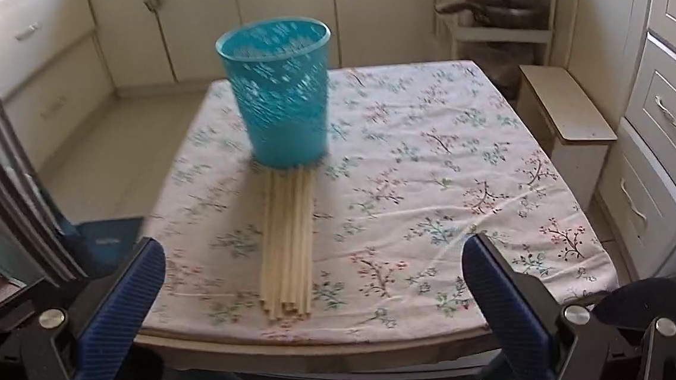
Judging by the image, how wide do you think the basket near (276, 61) is? Round it.
About 4 inches.
How far back from the lens is the basket near (276, 61)? Round it.
About 14 inches.
What is the true length of the basket near (276, 61), not its size in pixels? Round it.
About 8 inches.
